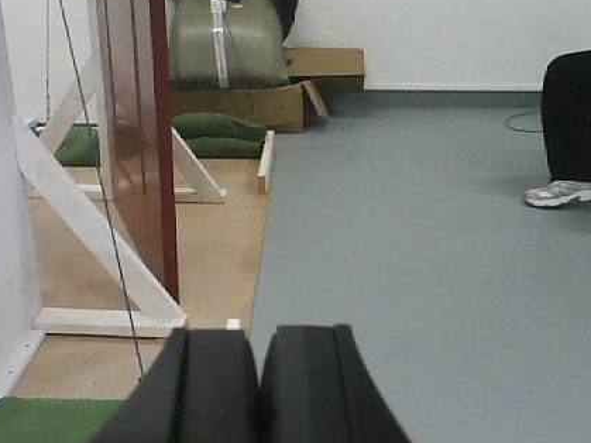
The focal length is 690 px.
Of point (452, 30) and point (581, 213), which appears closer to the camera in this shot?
point (581, 213)

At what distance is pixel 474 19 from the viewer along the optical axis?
3.873m

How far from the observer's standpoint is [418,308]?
1978 mm

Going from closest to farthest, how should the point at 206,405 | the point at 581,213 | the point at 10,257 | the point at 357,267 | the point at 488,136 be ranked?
the point at 206,405 → the point at 10,257 → the point at 357,267 → the point at 581,213 → the point at 488,136

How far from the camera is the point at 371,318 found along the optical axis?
1923 mm

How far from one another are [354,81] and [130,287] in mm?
2320

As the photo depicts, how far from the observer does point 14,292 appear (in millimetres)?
1644

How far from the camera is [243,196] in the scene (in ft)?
8.881

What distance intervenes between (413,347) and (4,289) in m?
0.999

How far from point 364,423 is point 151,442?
28 mm

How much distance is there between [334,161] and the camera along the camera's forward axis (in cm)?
316.1

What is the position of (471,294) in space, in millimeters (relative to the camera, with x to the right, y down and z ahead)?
(506, 209, 2055)

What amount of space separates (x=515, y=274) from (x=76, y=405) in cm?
141.7

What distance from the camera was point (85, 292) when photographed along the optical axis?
1.979m

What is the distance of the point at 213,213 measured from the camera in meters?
2.549

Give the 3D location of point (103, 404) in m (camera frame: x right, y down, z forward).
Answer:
(-0.347, 0.330, 1.261)

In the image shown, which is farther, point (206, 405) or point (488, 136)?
point (488, 136)

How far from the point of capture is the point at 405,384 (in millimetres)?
1650

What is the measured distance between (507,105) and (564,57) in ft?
4.507

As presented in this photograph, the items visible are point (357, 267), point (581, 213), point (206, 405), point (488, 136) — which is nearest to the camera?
point (206, 405)

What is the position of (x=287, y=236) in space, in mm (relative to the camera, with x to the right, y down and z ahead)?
(-30, 51, 2404)

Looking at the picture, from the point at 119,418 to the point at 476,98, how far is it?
4164 millimetres
